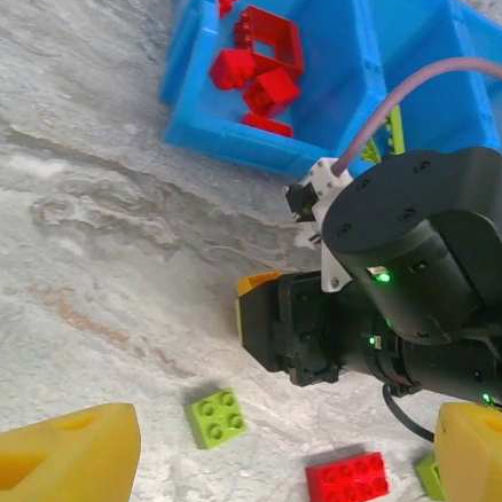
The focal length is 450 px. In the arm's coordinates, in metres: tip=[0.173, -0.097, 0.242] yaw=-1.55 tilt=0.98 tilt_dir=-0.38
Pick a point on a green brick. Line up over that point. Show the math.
Green brick: pixel (214, 417)
Where the gripper would land: (97, 449)
Offset right in the image ~ 0.069 m
Offset up in the image ~ 0.021 m
Image right, in the arm's axes = (cos(yaw), sin(yaw)) = (cos(-1.55), sin(-1.55)) = (0.021, -1.000)
Image up, in the arm's axes = (-sin(yaw), cos(yaw)) = (1.000, 0.021)
Move = offset right * image right + offset up * image up = 0.069 * (0.021, -1.000) + 0.021 * (1.000, 0.021) = (0.022, -0.069) m
Goal = tip + move = (0.173, -0.097) + (0.022, -0.069) = (0.195, -0.166) m
Distance to move = sqrt(0.022**2 + (-0.069)**2) = 0.072 m
Lined up to begin with (within 0.02 m)? 0.072 >= 0.02, so no
